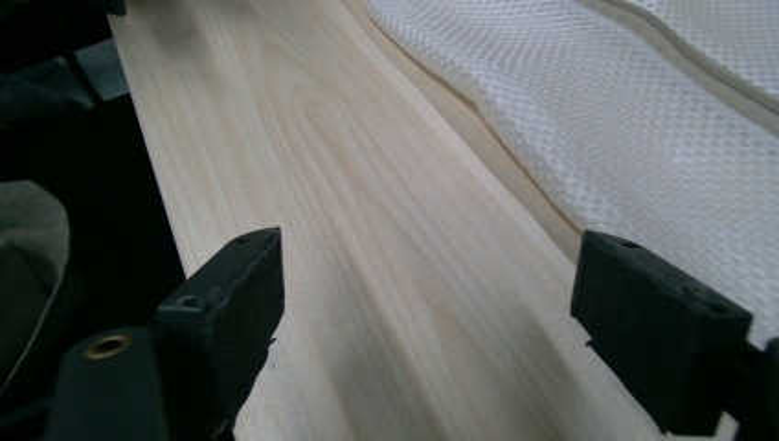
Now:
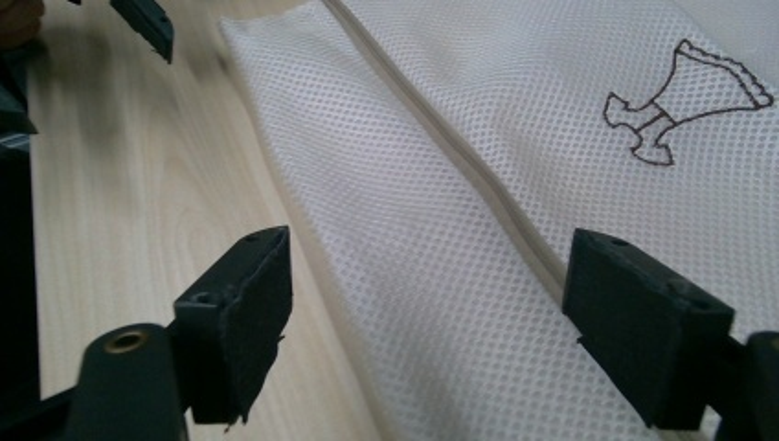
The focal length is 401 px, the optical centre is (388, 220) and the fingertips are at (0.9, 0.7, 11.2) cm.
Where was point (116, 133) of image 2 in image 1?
[193, 36]
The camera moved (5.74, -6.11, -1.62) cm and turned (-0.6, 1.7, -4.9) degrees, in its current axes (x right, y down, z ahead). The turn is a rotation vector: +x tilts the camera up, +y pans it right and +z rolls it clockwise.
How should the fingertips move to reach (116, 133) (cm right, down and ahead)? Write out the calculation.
Match in image 1: (193, 36)
Lens distortion: small
With the camera's turn undone = (193, 36) rotated by (0.6, -1.7, 4.9) degrees = (194, 11)
Disparity in y = 11 - 133 = -122 px
Pixels from centre = 11 - 220 = -209 px
Depth = (focal length × move down - pixels from centre × move ahead) / disparity = (401 × (-6.11) - (-209) × (-1.62)) / (-122) = (-2450.11 - 338.58) / (-122) = -2788.69 / (-122) = 22.9 cm
Right of the camera ≈ -15.7 cm
Down from the camera ≈ -5.0 cm
Offset = (right, down, depth) - fingertips = (-15.7, -5.0, 22.9) - (0.9, 0.7, 11.2) = (-16.6, -5.7, 11.7) cm
Is that point where the fingertips would close? no
